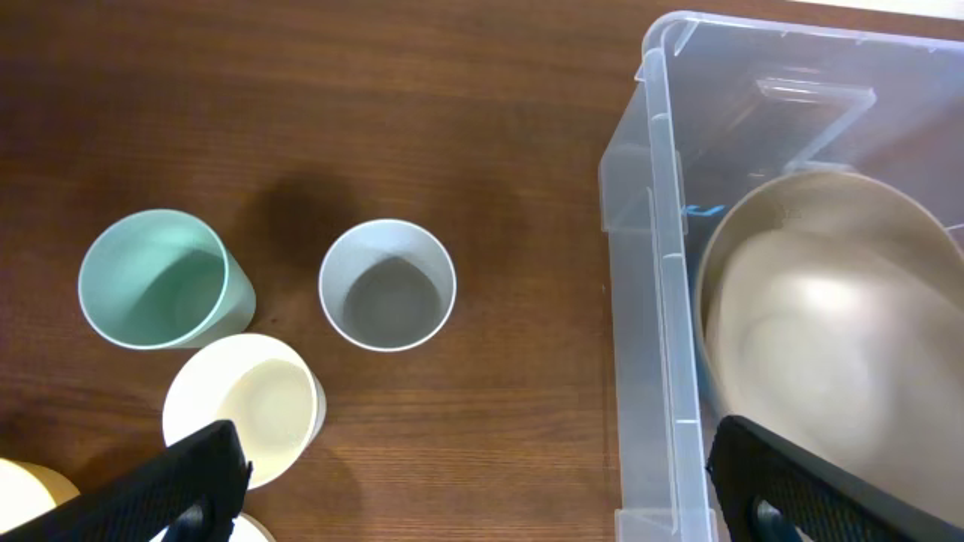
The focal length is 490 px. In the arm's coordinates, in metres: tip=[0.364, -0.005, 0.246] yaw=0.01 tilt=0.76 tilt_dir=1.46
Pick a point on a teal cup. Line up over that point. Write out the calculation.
Teal cup: at (166, 292)
Going straight down, the gripper lands at: (439, 428)
Offset right in the picture: about -0.188 m
Offset up in the picture: about 0.087 m
Picture right, in the arm's axes = (cos(yaw), sin(yaw)) = (cos(0.01), sin(0.01)) = (1.000, 0.010)
Picture up, in the arm's axes = (-sin(yaw), cos(yaw)) = (-0.010, 1.000)
Move = offset right * picture right + offset up * picture up = -0.188 * (1.000, 0.010) + 0.087 * (-0.010, 1.000) = (-0.189, 0.085) m
New position = tip + move = (0.364, -0.005) + (-0.189, 0.085) = (0.175, 0.080) m
Length of the move = sqrt((-0.189)^2 + 0.085^2) = 0.207 m
Lined up before the move (within 0.02 m)? 0.207 >= 0.02, so no
